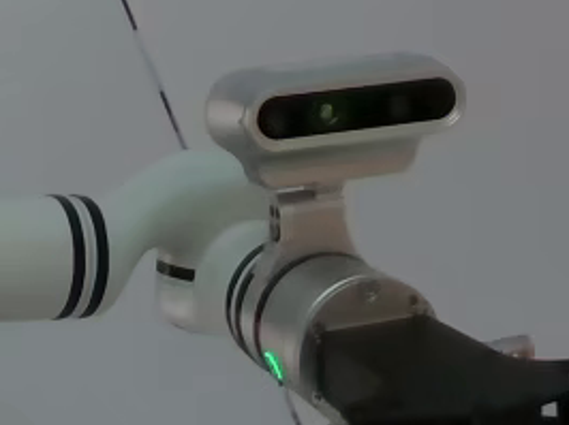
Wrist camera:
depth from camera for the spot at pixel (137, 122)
approximately 919 mm
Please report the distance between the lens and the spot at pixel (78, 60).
approximately 909 mm
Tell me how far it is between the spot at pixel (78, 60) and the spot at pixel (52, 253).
approximately 397 mm
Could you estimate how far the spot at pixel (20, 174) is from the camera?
approximately 903 mm
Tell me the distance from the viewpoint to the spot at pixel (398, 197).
approximately 957 mm
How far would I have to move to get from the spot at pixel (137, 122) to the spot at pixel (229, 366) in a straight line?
approximately 189 mm
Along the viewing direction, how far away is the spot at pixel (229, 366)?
approximately 937 mm
